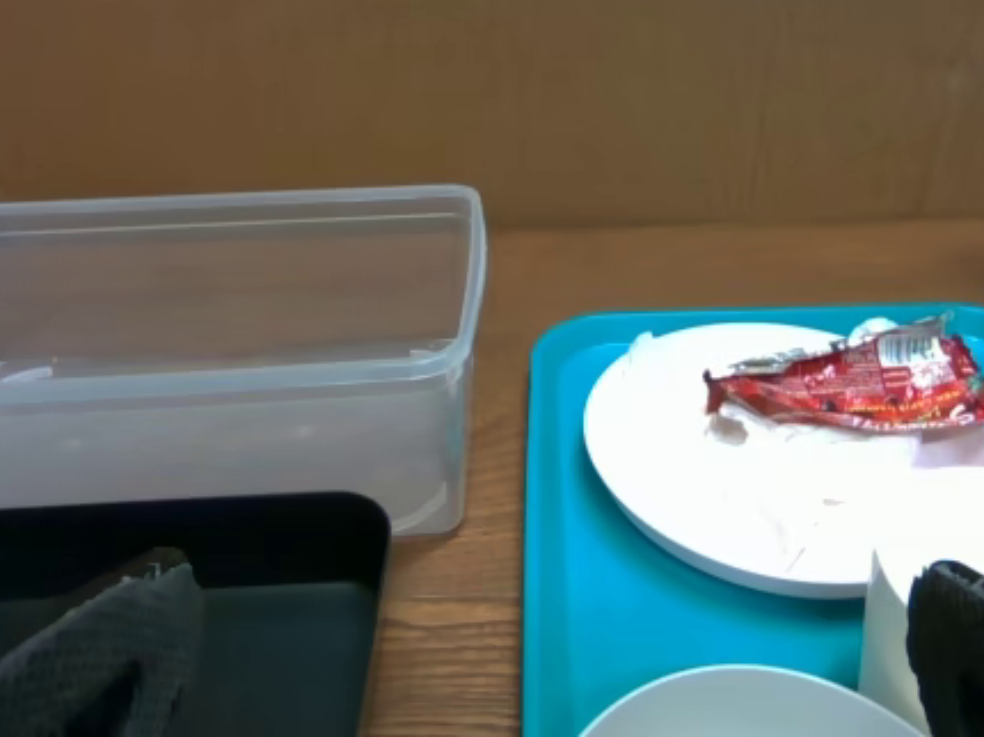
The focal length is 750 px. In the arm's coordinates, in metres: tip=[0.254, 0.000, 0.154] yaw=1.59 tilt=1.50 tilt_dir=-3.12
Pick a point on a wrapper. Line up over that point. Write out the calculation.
Wrapper: at (843, 381)
Spot straight below the gripper: below the image
Error right in the image ≈ 0.131 m
Error up in the image ≈ 0.223 m
Image right, in the arm's axes = (cos(yaw), sin(yaw)) = (cos(1.59), sin(1.59)) = (-0.019, 1.000)
Image up, in the arm's axes = (-sin(yaw), cos(yaw)) = (-1.000, -0.019)
Move = error right × image right + error up × image up = 0.131 × (-0.019, 1.000) + 0.223 × (-1.000, -0.019) = (-0.225, 0.127) m
Goal = tip + move = (0.254, 0.000) + (-0.225, 0.127) = (0.029, 0.127) m
Length of the move = √((-0.225)² + 0.127²) = 0.258 m
Lined up before moving (within 0.02 m)? 0.258 ≥ 0.02, so no
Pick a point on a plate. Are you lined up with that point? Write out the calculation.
Plate: at (740, 495)
Spot straight below the gripper: below the image
Error right in the image ≈ 0.082 m
Error up in the image ≈ 0.187 m
Image right, in the arm's axes = (cos(yaw), sin(yaw)) = (cos(1.59), sin(1.59)) = (-0.019, 1.000)
Image up, in the arm's axes = (-sin(yaw), cos(yaw)) = (-1.000, -0.019)
Move = error right × image right + error up × image up = 0.082 × (-0.019, 1.000) + 0.187 × (-1.000, -0.019) = (-0.189, 0.078) m
Goal = tip + move = (0.254, 0.000) + (-0.189, 0.078) = (0.065, 0.078) m
Length of the move = √((-0.189)² + 0.078²) = 0.204 m
Lined up (within 0.02 m)? 0.204 ≥ 0.02, so no
